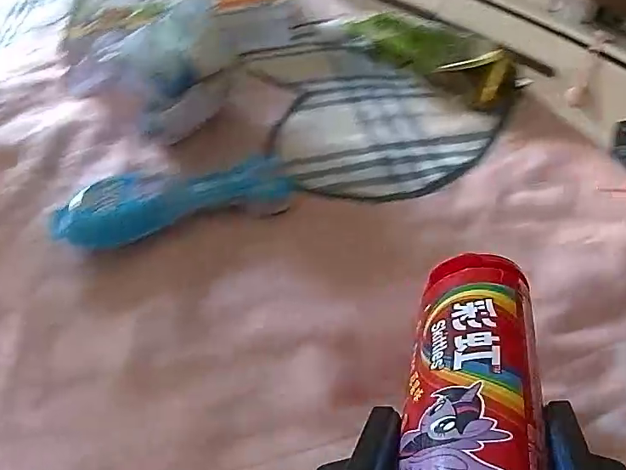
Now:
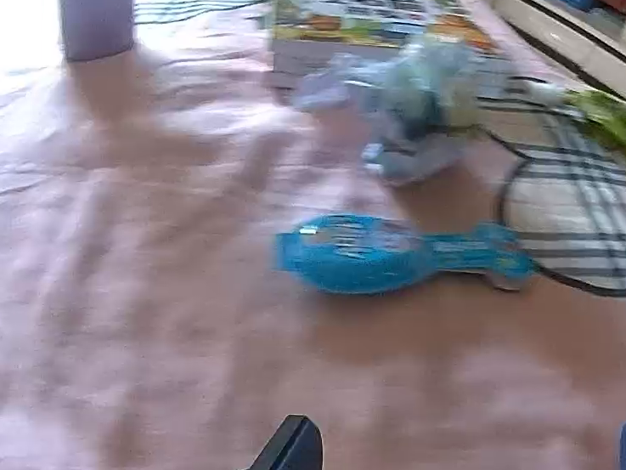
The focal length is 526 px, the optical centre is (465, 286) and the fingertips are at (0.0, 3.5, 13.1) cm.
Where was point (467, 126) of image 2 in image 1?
[217, 72]
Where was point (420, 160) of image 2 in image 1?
[177, 113]
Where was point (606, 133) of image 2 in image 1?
[391, 51]
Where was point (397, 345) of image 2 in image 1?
[157, 285]
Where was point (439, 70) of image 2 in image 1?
[180, 25]
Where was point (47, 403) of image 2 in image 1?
out of view
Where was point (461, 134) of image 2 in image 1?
[216, 81]
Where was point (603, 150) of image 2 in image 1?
[393, 69]
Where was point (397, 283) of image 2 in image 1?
[153, 228]
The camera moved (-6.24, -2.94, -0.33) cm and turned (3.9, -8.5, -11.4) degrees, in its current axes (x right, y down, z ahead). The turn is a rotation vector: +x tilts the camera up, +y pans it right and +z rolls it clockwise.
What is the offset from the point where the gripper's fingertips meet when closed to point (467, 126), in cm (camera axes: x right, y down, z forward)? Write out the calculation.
In image 1: (217, 72)
Lens distortion: too large to triangulate
Estimated depth ~ 23.7 cm
Right of the camera ~ 0.1 cm
Down from the camera ~ -7.5 cm
From the fingertips = (right, down, depth) - fingertips = (0.1, -7.5, 23.7) - (0.0, 3.5, 13.1) = (0.1, -11.0, 10.6) cm
If I closed now, would that point be between the fingertips? no
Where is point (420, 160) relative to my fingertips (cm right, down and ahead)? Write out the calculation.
In image 1: (177, 113)
Lens distortion: too large to triangulate
Estimated depth ~ 23.5 cm
Right of the camera ~ -2.0 cm
Down from the camera ~ -5.8 cm
From the fingertips = (right, down, depth) - fingertips = (-2.0, -5.8, 23.5) - (0.0, 3.5, 13.1) = (-2.0, -9.3, 10.4) cm
If I closed now, would that point be between the fingertips? no
